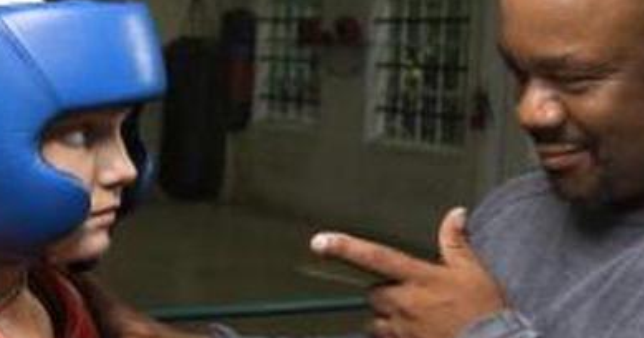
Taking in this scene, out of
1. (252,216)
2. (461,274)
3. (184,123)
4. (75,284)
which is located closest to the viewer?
(461,274)

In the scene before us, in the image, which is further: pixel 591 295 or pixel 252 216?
pixel 252 216

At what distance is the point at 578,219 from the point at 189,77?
823cm

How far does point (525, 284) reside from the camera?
1.16 metres

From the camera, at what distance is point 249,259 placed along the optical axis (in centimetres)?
858

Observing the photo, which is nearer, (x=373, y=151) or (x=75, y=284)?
(x=75, y=284)

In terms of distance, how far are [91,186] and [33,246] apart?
0.24 feet

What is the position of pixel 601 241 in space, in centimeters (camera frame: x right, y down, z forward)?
(28, 7, 112)

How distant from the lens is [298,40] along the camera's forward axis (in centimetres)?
1046

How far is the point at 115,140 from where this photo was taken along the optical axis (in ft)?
3.25

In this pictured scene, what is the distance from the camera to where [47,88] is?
2.88 feet

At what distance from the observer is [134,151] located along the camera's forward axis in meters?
1.07

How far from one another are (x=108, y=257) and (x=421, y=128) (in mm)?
2873

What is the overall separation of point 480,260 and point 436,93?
26.4 ft

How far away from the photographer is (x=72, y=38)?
894 millimetres

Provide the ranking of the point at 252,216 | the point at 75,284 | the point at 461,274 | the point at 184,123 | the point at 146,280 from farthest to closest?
the point at 252,216 > the point at 184,123 > the point at 146,280 > the point at 75,284 > the point at 461,274

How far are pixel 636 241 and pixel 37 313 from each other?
601 mm

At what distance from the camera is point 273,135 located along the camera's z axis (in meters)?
11.1

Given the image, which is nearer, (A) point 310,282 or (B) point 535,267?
(B) point 535,267

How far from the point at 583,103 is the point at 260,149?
34.0 ft

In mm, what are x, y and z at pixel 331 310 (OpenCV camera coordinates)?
(17, 244, 1910)

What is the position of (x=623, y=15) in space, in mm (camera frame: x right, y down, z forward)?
(258, -131, 975)

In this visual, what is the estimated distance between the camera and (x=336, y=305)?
1.90 meters
